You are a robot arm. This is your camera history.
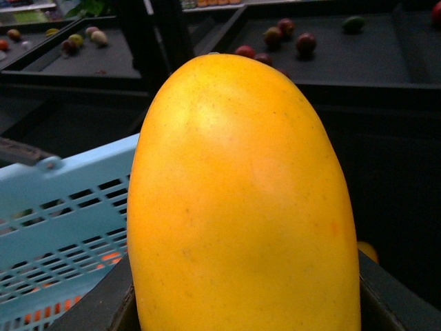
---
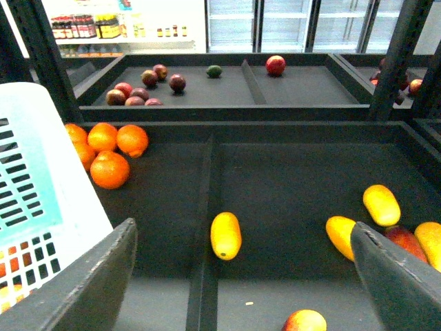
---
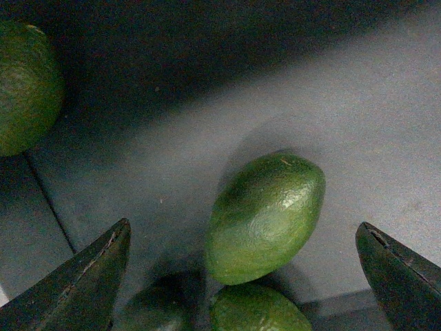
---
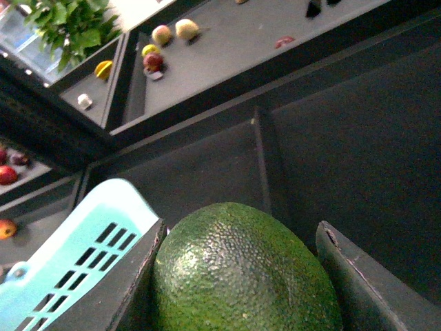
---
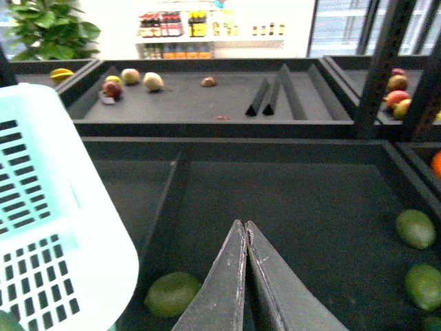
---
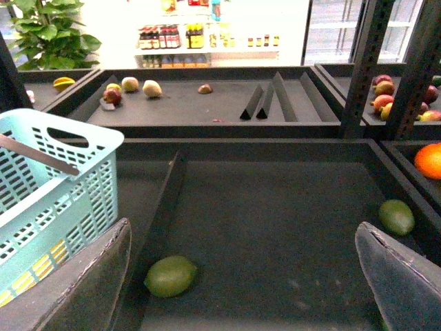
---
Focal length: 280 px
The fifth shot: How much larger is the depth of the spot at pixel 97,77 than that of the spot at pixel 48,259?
About 40.9 inches
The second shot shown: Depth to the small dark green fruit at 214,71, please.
About 56.0 inches
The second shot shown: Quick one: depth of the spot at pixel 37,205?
About 14.8 inches
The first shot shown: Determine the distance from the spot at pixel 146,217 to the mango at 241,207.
About 0.9 inches
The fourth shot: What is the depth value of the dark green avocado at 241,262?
About 2.7 inches
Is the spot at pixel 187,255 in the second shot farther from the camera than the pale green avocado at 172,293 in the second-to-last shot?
Yes
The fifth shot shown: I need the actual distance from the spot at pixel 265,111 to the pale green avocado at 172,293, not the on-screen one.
About 31.7 inches
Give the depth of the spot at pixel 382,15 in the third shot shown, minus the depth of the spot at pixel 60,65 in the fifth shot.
-54.1 inches
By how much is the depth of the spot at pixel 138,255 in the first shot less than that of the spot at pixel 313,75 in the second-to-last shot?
51.2 inches
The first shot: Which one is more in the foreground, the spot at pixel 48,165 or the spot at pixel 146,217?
The spot at pixel 146,217
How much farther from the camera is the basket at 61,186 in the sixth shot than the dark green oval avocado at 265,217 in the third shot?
9.4 inches
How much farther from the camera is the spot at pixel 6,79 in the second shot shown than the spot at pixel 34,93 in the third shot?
26.6 inches
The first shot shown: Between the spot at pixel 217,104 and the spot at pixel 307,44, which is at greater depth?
The spot at pixel 307,44
